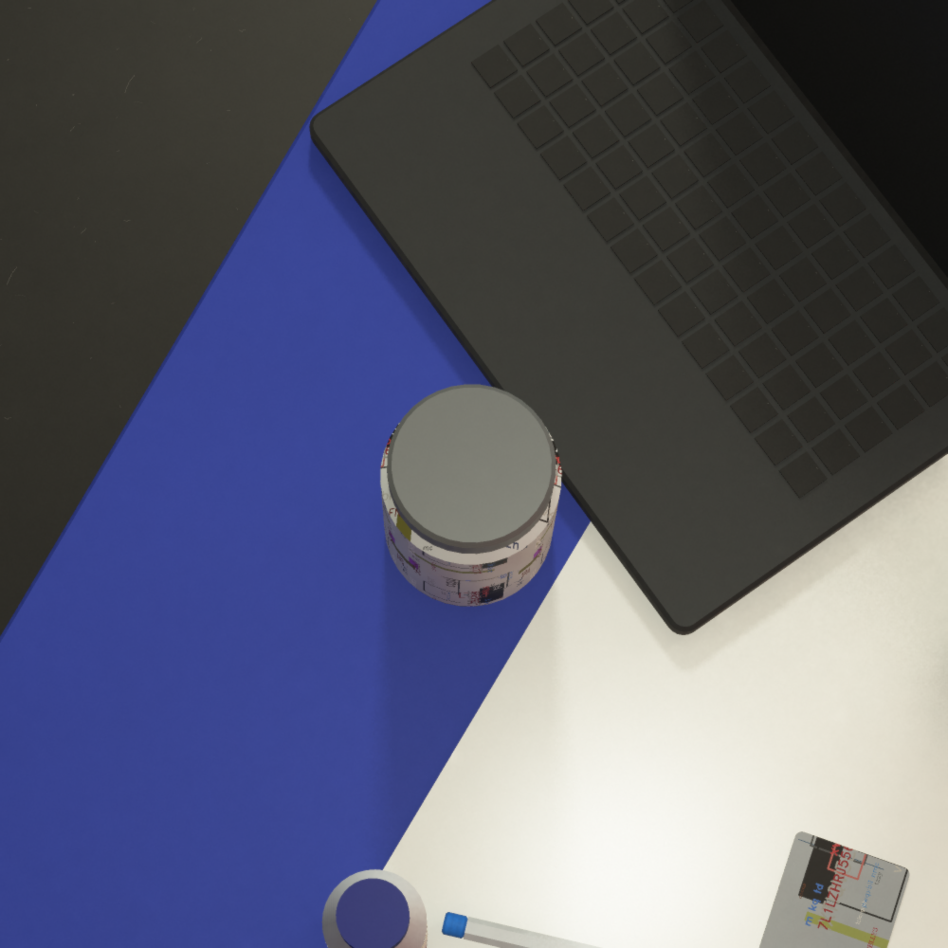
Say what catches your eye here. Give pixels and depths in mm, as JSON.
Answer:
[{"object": "laptop", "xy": [683, 256], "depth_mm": 1271}]

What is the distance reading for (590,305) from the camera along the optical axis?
1.265m

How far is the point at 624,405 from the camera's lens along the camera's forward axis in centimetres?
125.3

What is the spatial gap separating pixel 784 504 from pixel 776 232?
0.132 meters

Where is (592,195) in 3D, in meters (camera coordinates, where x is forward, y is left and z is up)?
(1.278, -0.056, 0.132)

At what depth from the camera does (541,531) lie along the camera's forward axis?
1.154 m

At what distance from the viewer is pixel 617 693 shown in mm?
1232

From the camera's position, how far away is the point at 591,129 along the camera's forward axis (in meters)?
1.286

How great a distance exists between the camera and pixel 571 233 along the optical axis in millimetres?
1274

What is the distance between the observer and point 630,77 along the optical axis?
4.241 ft

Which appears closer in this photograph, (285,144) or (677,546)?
(677,546)

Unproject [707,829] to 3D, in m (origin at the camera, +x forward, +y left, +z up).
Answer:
(1.217, -0.106, -0.161)

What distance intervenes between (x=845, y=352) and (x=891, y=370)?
0.91 inches

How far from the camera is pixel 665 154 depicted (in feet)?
4.210

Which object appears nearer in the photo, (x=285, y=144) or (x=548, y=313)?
(x=548, y=313)

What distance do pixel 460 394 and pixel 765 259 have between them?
0.202 meters

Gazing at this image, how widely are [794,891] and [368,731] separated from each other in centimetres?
20.5

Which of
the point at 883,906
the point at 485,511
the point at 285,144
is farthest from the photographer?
the point at 285,144
